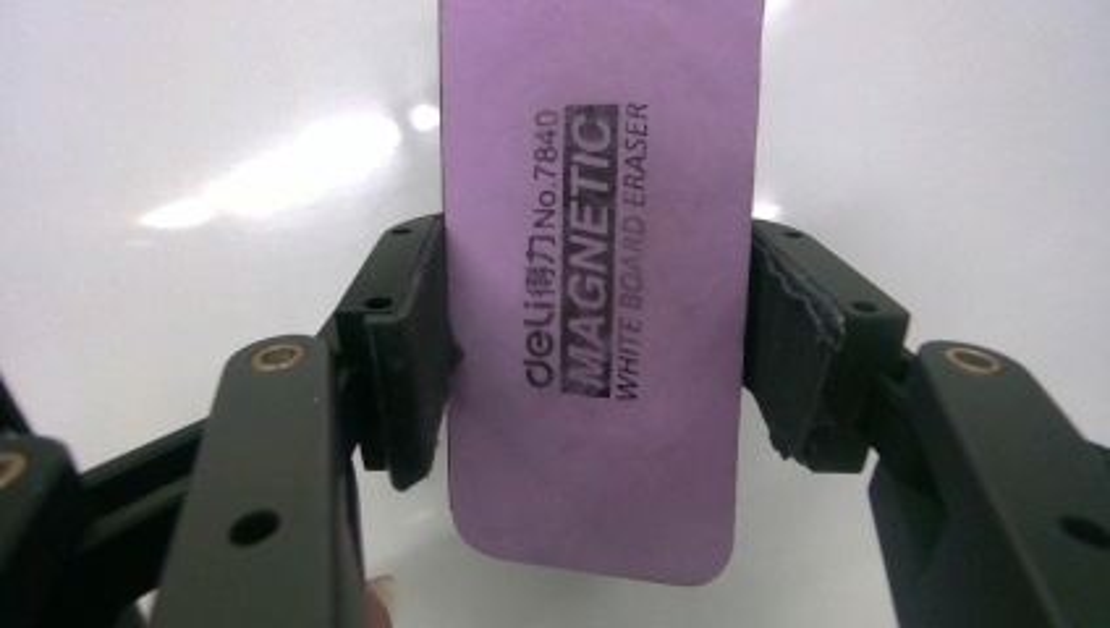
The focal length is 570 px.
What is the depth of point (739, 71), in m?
0.094
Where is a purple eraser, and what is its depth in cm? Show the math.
Location: (603, 90)
Opposite edges: (451, 291), (744, 291)
Apparent span = 744 - 451 = 293 px
Physical span ≈ 5.4 cm
Distance from the camera = focal length · physical span / apparent span = 570 · 5.4 / 293 = 10.5 cm
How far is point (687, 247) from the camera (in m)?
0.100
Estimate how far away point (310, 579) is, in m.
0.048
